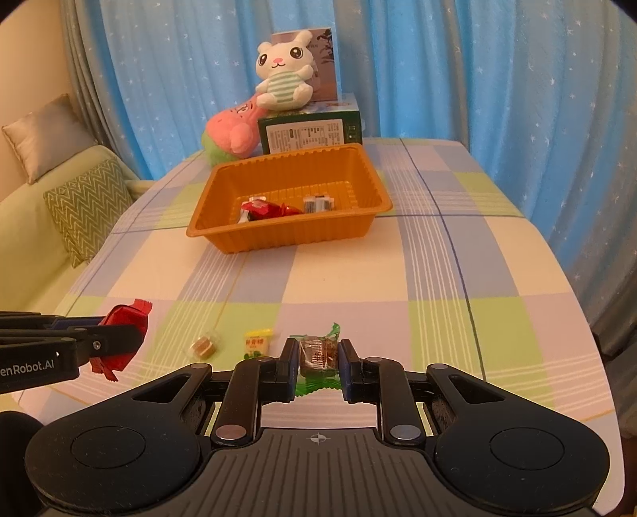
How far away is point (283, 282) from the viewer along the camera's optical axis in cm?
37.3

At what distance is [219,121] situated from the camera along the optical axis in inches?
24.18

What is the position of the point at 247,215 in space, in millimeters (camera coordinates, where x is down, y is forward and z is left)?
(-91, 443, 108)

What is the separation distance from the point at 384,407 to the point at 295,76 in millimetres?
611

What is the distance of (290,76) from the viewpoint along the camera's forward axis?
1.628 feet

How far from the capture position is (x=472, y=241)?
390 mm

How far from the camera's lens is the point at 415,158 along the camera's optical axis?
61.1cm

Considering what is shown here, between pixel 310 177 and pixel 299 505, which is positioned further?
pixel 310 177

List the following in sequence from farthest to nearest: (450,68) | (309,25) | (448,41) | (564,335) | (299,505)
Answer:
(309,25) > (450,68) > (448,41) > (564,335) > (299,505)

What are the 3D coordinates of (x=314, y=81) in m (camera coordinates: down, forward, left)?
(-0.441, 0.573, 0.008)

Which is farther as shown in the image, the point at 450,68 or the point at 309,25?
the point at 309,25

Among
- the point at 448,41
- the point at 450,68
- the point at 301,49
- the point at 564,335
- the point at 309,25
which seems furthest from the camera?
the point at 309,25

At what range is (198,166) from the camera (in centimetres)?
71.7

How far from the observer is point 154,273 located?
41.4 centimetres

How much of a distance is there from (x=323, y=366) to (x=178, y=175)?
0.745m

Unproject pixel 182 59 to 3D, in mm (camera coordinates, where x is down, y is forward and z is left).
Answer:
(-820, 823, 516)

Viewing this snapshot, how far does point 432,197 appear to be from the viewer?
1.577ft

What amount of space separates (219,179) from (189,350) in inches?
12.53

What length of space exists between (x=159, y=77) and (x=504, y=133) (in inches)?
51.48

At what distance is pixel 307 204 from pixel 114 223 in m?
1.119

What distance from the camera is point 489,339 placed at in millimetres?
275

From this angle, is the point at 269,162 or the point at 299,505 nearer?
the point at 299,505

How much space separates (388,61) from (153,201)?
723 mm
